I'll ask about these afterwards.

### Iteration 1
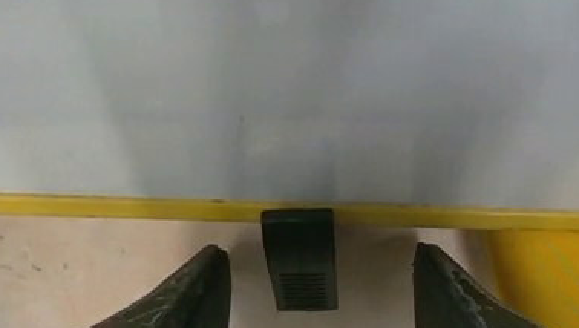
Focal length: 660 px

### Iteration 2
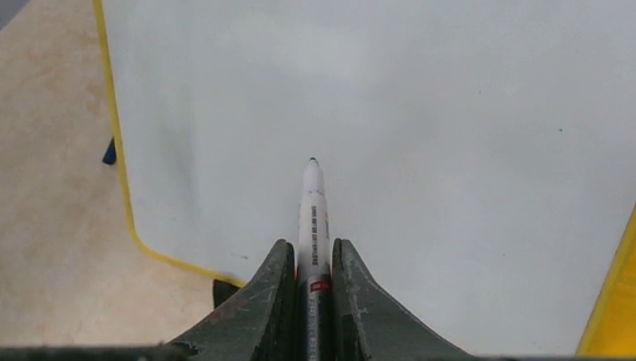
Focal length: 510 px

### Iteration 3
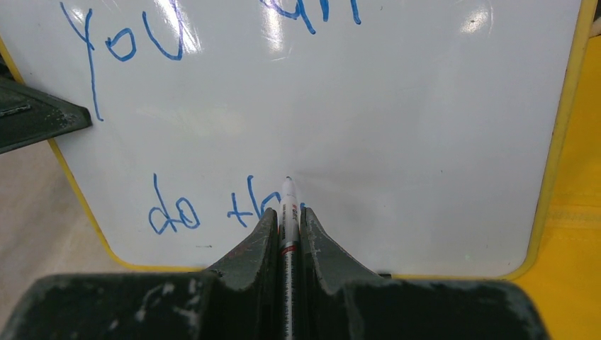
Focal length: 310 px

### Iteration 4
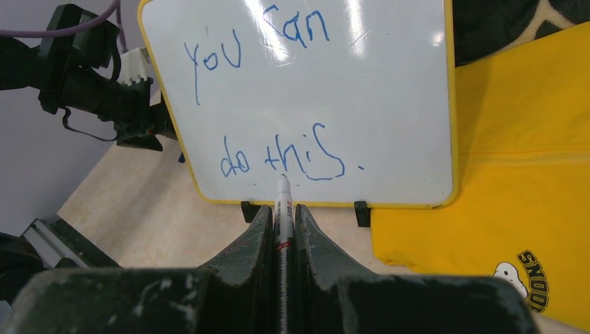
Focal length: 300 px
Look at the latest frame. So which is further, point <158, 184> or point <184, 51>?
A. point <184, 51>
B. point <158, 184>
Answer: B. point <158, 184>
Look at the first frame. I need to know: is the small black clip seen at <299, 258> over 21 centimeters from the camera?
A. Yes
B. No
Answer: B. No
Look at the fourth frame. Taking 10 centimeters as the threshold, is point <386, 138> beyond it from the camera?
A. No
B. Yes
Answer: B. Yes
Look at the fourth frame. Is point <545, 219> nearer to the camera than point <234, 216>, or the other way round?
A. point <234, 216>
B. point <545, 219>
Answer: B. point <545, 219>
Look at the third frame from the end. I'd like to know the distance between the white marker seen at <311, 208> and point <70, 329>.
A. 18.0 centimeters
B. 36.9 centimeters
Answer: B. 36.9 centimeters
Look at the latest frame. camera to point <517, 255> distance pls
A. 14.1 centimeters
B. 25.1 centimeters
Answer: B. 25.1 centimeters
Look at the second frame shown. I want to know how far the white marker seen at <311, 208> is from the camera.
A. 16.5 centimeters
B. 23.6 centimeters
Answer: A. 16.5 centimeters
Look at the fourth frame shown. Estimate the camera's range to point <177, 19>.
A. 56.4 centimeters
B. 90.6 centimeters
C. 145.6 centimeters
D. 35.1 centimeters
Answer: D. 35.1 centimeters
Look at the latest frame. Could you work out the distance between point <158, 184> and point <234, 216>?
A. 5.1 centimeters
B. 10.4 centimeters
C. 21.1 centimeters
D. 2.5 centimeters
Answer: C. 21.1 centimeters
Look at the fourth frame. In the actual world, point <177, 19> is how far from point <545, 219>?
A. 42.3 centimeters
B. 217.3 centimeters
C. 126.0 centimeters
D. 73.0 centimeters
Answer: A. 42.3 centimeters
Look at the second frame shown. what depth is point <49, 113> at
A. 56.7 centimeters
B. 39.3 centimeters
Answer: A. 56.7 centimeters
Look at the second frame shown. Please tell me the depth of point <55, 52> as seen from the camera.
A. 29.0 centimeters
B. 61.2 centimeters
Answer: B. 61.2 centimeters
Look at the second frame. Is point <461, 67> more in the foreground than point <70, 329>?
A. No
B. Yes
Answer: B. Yes
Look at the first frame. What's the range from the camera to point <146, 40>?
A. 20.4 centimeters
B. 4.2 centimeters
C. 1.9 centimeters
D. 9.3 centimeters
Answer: D. 9.3 centimeters
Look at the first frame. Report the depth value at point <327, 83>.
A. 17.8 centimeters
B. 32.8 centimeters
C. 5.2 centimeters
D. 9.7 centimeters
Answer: D. 9.7 centimeters
